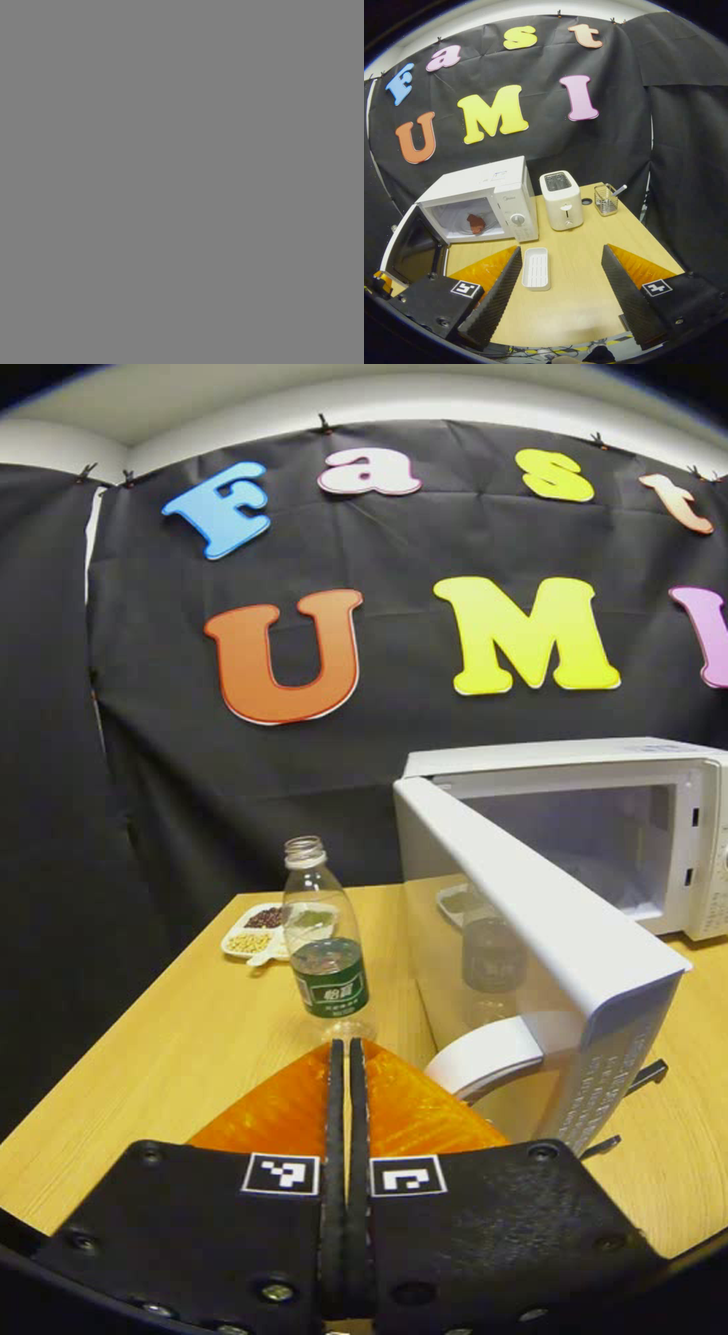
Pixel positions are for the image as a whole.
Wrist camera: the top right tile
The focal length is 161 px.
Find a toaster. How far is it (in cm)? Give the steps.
Location: (562, 199)
Opposite edges: (545, 204), (580, 196)
Apparent size = √((580 - 545)² + (204 - 196)²) = 36 px
Actual size ≈ 11.8 cm
Distance = focal length · actual size / apparent size = 161 · 11.8 / 36 = 52.8 cm
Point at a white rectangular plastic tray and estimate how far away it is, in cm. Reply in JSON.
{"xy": [536, 267], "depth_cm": 42.0}
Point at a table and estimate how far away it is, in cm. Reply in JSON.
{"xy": [579, 298], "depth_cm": 31.1}
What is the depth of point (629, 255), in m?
0.110
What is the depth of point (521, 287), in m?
0.362
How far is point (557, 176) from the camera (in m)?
0.645
